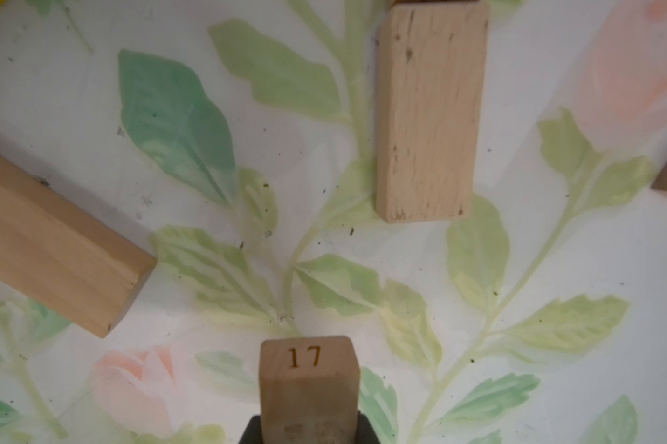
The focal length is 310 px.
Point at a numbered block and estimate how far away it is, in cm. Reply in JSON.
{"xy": [307, 368], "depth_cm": 7.5}
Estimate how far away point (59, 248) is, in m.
0.10
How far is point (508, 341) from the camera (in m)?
0.14
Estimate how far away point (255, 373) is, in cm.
13.7
